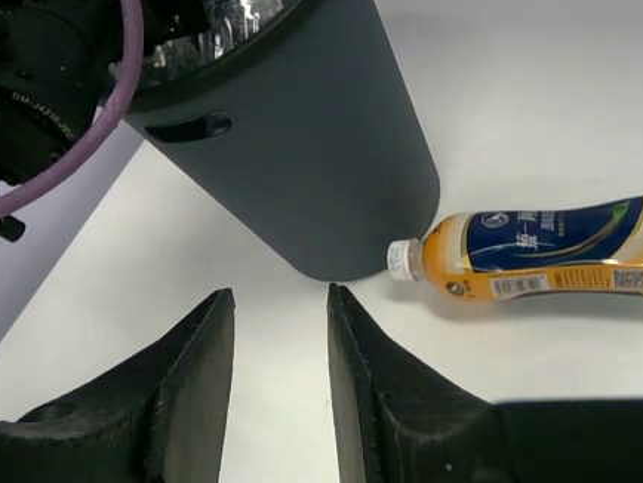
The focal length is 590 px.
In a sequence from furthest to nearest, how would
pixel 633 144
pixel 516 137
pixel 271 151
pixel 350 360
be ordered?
pixel 516 137 → pixel 633 144 → pixel 271 151 → pixel 350 360

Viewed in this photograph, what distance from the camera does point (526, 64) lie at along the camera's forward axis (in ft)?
1.752

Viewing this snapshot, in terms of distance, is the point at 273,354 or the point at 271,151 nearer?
the point at 271,151

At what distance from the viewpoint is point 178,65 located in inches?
12.56

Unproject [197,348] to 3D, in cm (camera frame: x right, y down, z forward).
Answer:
(-2.2, 1.9, 10.1)

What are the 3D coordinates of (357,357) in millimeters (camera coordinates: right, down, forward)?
(6, 19, 97)

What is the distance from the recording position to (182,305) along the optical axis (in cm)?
56.4

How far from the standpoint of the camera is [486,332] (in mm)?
415

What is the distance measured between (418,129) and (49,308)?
464 mm

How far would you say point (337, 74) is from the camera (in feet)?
1.125

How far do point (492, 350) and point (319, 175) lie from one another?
0.168m

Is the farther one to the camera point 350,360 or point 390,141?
point 390,141

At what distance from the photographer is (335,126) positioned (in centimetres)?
36.3

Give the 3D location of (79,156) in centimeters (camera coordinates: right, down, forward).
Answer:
(-9.5, -3.4, 22.6)

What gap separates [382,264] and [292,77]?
20.0 centimetres

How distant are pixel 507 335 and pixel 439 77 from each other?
0.281 m

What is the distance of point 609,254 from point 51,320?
565 mm

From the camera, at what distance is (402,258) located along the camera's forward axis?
0.426 metres

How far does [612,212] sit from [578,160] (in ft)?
0.370

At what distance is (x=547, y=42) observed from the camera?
1.760ft

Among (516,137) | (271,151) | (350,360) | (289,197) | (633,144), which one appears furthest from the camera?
(516,137)

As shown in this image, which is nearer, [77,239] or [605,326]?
[605,326]

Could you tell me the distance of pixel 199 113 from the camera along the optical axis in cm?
32.0
